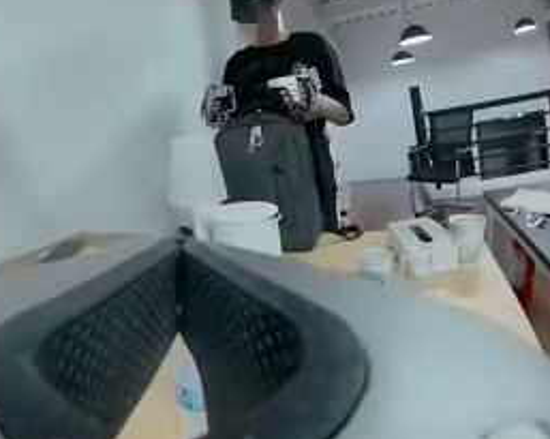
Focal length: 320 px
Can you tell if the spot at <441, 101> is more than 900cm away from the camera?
No
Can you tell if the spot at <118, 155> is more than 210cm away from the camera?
No
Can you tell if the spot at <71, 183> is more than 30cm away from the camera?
Yes
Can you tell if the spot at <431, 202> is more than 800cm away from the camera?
No
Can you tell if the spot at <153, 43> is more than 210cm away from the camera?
No
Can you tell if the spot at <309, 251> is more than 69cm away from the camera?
Yes
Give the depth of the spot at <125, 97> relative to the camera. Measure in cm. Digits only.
91.3
